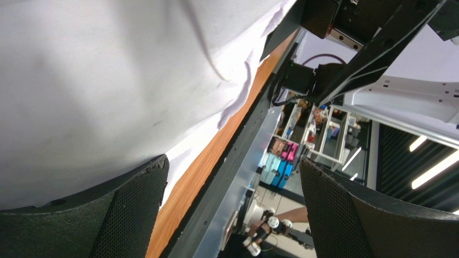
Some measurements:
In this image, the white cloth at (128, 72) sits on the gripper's left.
